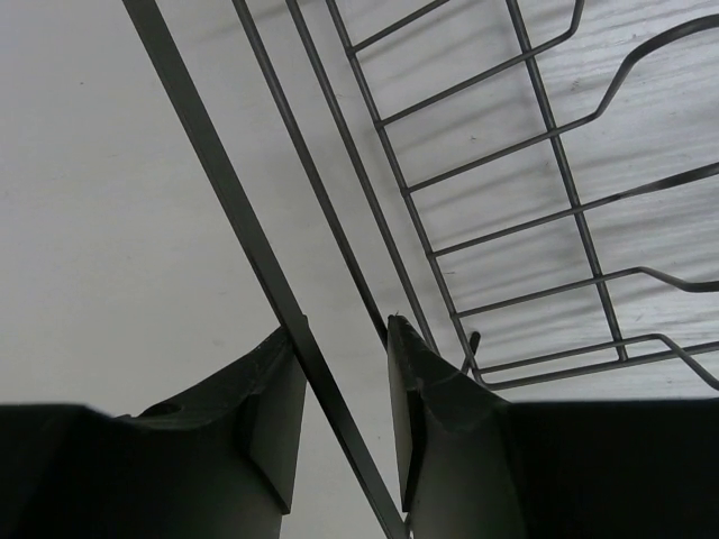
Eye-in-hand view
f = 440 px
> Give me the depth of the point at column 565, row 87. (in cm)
I'd estimate 17.6 cm.
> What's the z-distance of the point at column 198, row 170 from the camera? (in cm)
It's roughly 24.1 cm from the lens.
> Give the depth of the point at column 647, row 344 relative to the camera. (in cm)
Roughly 20.3 cm from the viewpoint.
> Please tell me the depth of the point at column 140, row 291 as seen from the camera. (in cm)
I'd say 28.5 cm.
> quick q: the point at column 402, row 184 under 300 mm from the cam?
yes
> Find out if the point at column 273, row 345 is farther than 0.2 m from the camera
no
